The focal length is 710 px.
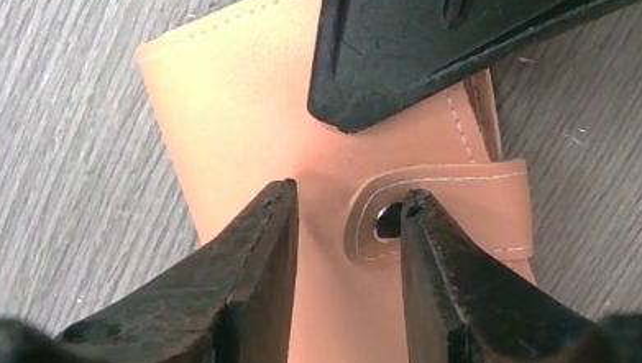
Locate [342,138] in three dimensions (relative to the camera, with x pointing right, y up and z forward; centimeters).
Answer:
(0.5, 0.9, 15.0)

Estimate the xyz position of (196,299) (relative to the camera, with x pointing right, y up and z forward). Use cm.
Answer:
(-1.5, -1.4, 9.0)

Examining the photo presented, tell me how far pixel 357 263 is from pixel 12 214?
10.0 centimetres

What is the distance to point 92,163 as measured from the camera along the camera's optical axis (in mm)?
191

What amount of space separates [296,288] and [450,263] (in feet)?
0.222

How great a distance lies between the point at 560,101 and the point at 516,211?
0.119 feet

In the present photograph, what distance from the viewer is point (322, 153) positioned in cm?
15.2

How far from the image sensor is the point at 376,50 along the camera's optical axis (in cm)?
13.3

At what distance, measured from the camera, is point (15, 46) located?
7.24 inches

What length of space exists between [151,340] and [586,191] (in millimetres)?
132

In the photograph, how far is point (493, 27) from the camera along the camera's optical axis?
0.123 meters

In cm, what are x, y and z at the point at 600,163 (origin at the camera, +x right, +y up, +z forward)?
(7.0, 0.5, 17.4)

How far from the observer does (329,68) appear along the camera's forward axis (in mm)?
138

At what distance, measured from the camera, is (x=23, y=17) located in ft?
0.595

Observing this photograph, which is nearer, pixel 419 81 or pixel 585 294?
pixel 419 81

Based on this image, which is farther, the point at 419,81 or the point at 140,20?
the point at 140,20

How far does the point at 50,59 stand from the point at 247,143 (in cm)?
6.5

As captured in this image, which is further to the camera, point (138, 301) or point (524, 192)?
point (524, 192)

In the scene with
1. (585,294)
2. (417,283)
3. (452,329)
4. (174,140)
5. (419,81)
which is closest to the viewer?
(452,329)

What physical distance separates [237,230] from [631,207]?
10.9 cm

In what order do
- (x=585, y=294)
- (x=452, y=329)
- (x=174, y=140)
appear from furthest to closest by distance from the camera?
(x=585, y=294) → (x=174, y=140) → (x=452, y=329)

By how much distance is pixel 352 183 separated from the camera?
0.153 metres

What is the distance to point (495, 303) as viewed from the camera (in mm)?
86
